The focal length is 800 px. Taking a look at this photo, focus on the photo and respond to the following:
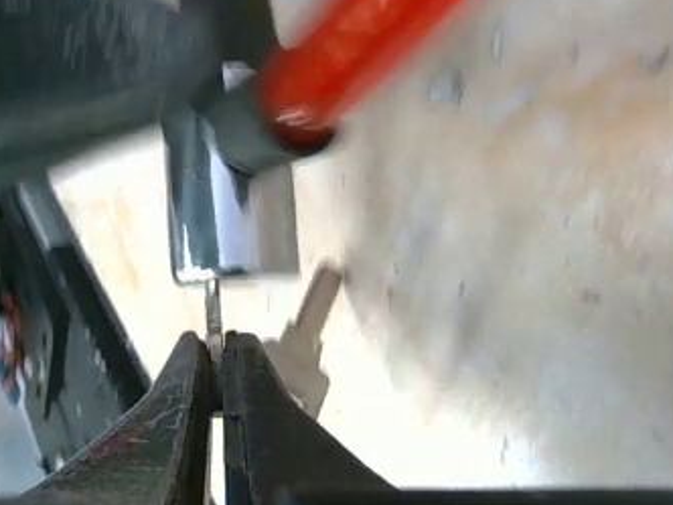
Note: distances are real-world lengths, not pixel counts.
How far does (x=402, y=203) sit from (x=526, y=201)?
33 mm

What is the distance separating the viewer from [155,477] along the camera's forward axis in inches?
3.14

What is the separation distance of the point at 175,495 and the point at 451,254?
0.307ft

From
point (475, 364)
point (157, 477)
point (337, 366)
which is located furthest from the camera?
point (337, 366)

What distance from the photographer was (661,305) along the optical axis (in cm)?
12.2

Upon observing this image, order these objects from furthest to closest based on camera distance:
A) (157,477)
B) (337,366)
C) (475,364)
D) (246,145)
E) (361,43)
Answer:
(337,366) > (475,364) > (246,145) > (361,43) > (157,477)

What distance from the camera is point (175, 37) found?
0.447 ft

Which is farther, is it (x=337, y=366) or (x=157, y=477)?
(x=337, y=366)

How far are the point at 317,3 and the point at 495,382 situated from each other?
95mm

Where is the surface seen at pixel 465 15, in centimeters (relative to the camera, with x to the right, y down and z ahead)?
(2.3, -4.3, 14.7)

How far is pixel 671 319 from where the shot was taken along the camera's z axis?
0.122 meters

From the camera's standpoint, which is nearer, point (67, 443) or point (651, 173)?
point (651, 173)

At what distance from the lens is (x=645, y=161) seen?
122 mm

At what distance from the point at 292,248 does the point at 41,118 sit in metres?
0.052

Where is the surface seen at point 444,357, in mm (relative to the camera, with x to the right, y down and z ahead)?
(21, 21, 162)

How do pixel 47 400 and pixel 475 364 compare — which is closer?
pixel 475 364

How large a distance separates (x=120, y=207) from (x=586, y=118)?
0.214m

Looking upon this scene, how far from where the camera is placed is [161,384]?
11.1cm

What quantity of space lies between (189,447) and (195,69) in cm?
7.2

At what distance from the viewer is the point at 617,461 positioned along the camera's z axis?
132 millimetres

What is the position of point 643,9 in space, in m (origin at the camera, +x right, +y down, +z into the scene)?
(0.044, -0.035, 0.119)

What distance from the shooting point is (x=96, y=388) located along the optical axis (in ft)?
1.148

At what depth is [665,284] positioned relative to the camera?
0.400 ft
